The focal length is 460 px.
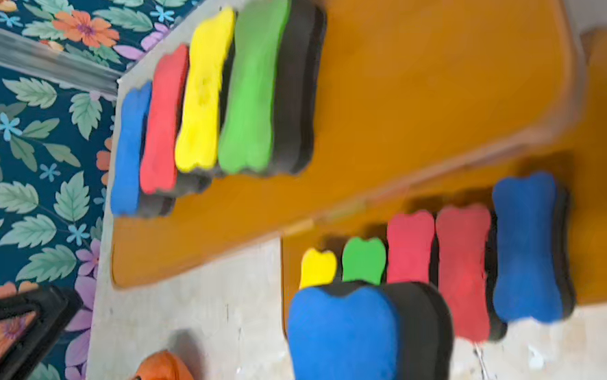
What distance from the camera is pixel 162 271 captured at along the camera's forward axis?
269mm

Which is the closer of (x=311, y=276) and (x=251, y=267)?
(x=311, y=276)

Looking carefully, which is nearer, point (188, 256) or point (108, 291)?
point (188, 256)

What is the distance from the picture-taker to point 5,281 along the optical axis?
77.2cm

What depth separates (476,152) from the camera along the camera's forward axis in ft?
0.419

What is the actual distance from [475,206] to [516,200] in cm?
2.6

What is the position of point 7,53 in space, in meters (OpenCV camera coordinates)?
(-0.466, -0.207, 0.817)

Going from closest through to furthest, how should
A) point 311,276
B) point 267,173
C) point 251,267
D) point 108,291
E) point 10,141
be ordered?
1. point 267,173
2. point 311,276
3. point 251,267
4. point 108,291
5. point 10,141

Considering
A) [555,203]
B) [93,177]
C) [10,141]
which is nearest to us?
[555,203]

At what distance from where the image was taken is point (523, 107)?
0.118 metres

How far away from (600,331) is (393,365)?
0.191 metres

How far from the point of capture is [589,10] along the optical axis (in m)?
0.244

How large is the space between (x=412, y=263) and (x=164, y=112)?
6.39 inches

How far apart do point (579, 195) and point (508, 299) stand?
0.216 feet

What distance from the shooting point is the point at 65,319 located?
0.343 metres

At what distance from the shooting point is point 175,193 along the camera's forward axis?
240 mm

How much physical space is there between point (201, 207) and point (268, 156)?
8.0 cm

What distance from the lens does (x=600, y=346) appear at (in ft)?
0.709

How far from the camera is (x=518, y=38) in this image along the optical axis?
122 millimetres

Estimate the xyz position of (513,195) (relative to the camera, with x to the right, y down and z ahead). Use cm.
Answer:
(11.6, 0.3, 23.6)

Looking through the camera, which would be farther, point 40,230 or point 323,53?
point 40,230

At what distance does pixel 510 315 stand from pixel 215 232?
15.3cm

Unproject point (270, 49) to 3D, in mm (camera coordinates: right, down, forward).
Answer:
(-11, -53, 186)
